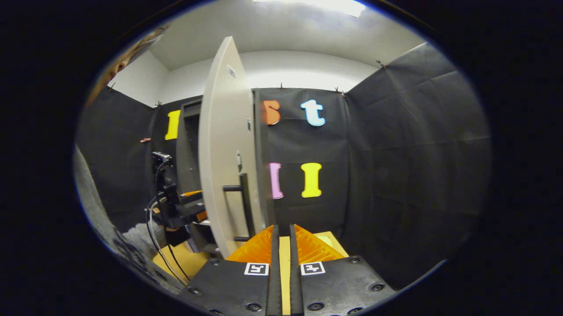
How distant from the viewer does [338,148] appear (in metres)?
1.037

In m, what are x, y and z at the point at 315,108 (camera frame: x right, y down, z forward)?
(0.262, -0.487, 1.038)

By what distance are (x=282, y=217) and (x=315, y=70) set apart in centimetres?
166.1

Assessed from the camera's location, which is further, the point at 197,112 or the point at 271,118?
the point at 271,118

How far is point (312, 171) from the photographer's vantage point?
1.022 meters

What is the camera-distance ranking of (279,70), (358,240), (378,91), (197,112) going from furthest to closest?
1. (279,70)
2. (358,240)
3. (378,91)
4. (197,112)

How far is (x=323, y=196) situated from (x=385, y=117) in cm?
78.1

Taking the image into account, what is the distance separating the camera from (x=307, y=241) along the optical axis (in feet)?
0.325

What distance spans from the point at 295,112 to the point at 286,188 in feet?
2.173

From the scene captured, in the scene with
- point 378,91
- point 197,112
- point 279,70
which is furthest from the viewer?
point 279,70

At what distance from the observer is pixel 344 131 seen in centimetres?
103.5

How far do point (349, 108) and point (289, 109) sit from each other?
19.77 inches

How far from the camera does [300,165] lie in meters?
1.017

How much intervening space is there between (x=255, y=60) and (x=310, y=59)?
0.649 meters

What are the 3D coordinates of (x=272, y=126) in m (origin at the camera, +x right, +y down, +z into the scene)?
(-0.071, -0.293, 1.009)

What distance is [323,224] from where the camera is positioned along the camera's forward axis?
1014 millimetres

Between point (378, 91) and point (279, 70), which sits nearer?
point (378, 91)

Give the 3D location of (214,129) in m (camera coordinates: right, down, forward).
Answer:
(-0.090, -0.048, 0.167)

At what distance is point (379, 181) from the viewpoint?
743 millimetres

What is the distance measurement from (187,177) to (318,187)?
86.9 centimetres

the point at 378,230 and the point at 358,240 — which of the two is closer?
the point at 378,230

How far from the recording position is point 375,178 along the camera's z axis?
78.0 cm

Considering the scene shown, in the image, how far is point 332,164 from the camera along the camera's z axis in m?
1.033
